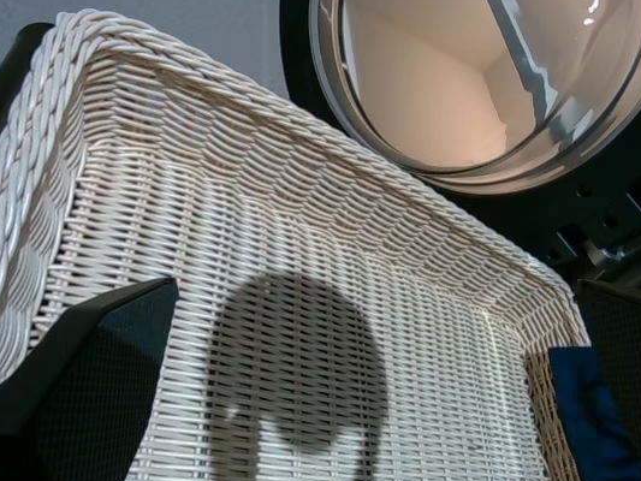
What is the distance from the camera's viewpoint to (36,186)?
0.17 metres

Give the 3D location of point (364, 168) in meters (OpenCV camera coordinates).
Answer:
(0.029, -0.046, 0.306)

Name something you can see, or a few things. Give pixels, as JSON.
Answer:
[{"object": "round glass door", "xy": [484, 53]}]

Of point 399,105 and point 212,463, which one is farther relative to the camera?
point 399,105

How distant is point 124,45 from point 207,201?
92mm

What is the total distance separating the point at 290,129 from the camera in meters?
0.28

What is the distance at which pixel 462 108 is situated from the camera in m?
0.40

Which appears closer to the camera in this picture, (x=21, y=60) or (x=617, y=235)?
(x=21, y=60)

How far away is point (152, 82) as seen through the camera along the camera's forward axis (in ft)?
0.80

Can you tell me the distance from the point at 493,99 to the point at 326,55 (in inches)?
6.01

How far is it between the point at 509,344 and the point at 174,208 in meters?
0.32

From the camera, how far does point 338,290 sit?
31.9cm

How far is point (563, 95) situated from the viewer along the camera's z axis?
1.106ft

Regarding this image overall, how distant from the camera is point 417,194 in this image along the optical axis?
0.33m

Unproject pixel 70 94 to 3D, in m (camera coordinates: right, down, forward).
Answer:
(-0.102, -0.060, 0.194)

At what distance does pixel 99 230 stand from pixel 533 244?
0.36m

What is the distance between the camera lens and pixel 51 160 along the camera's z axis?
0.19 meters

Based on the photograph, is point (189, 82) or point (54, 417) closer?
point (54, 417)
